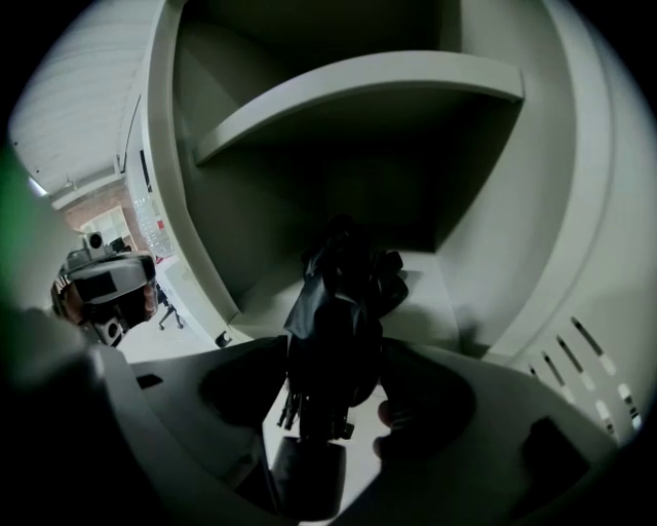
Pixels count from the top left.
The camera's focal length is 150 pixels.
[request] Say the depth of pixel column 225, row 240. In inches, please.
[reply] 7.4 inches
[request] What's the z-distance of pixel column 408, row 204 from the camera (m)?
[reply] 0.369 metres
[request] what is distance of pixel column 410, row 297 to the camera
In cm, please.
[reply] 18.0 centimetres
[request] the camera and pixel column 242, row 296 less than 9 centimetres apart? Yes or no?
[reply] no
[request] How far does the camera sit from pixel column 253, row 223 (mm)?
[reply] 228 millimetres
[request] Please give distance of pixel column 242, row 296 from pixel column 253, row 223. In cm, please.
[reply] 11.5 centimetres
